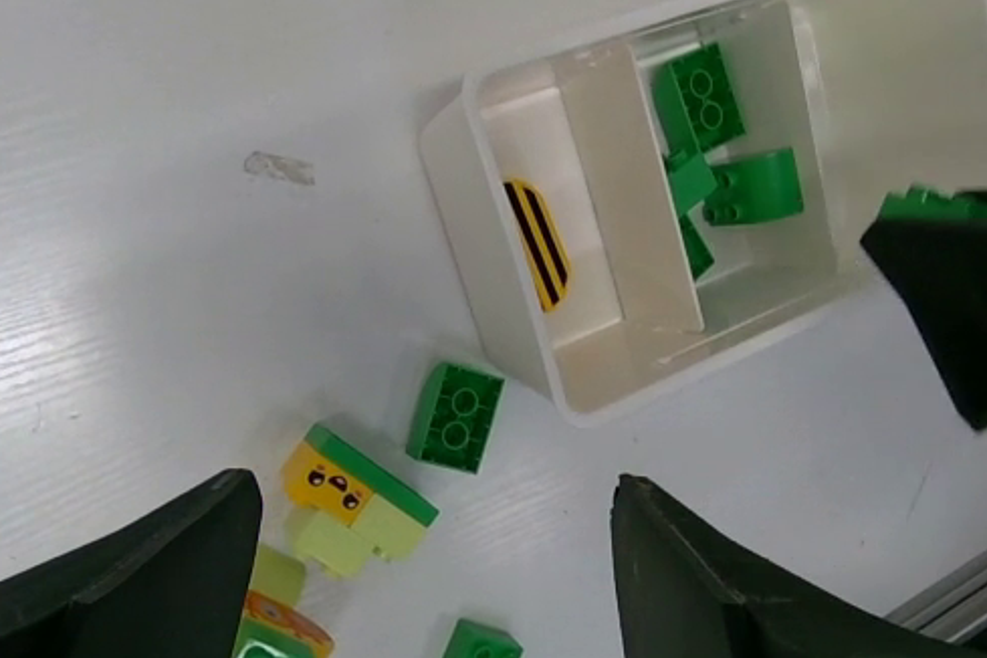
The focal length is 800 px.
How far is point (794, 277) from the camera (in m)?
0.400
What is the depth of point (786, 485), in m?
0.477
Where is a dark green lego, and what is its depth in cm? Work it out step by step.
Position in the image: (757, 192)
Edges: (741, 158), (757, 223)
Size in the image = √((757 − 741)² + (223 − 158)²) = 67 px
Physical size ≈ 3.2 cm
Depth = focal length × physical size ÷ size in the image = 800 × 3.2 ÷ 67 = 38.2 cm
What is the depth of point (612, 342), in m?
0.400
